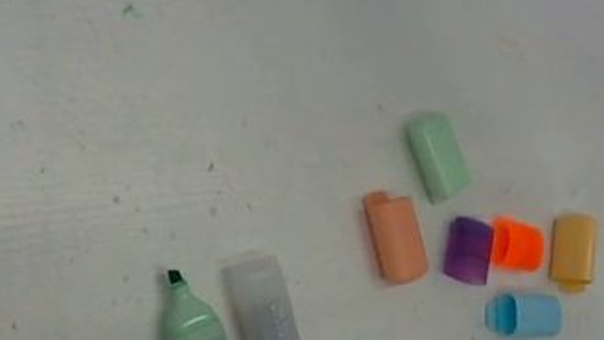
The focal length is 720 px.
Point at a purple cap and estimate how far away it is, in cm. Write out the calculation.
Pixel: (469, 238)
Edges: (463, 282), (474, 219)
Size in the image = √((474 − 463)² + (282 − 219)²) = 64 px
Physical size ≈ 3.3 cm
Depth = focal length × physical size / size in the image = 720 × 3.3 / 64 = 37.1 cm
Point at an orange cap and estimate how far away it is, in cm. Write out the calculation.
Pixel: (518, 245)
Edges: (517, 268), (520, 222)
Size in the image = √((520 − 517)² + (268 − 222)²) = 46 px
Physical size ≈ 2.5 cm
Depth = focal length × physical size / size in the image = 720 × 2.5 / 46 = 39.1 cm
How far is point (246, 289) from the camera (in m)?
0.296
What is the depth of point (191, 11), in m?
0.301
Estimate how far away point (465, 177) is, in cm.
36.8
